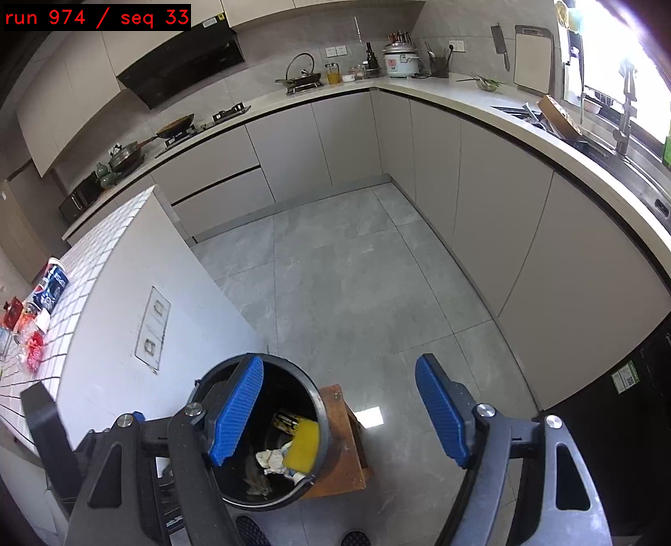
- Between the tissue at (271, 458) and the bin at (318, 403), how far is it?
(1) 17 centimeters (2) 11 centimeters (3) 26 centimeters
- 3
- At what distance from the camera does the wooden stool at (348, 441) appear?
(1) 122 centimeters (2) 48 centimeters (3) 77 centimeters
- 2
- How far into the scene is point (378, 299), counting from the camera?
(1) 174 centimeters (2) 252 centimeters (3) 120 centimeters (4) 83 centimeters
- 3
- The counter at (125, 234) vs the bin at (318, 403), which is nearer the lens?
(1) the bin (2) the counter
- 1
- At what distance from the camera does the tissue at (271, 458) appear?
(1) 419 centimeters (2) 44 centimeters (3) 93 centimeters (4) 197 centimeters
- 2
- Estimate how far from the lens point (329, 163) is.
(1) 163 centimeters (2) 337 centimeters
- 1
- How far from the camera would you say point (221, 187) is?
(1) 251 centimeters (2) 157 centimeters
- 2
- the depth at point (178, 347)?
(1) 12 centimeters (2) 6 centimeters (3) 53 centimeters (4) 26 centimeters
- 3
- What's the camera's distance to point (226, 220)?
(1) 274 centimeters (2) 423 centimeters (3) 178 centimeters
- 3
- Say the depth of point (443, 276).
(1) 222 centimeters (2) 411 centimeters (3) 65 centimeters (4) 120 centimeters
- 4
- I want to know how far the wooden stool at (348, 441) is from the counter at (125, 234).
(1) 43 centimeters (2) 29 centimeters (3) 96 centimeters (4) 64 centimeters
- 4
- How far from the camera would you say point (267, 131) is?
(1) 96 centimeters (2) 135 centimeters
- 2
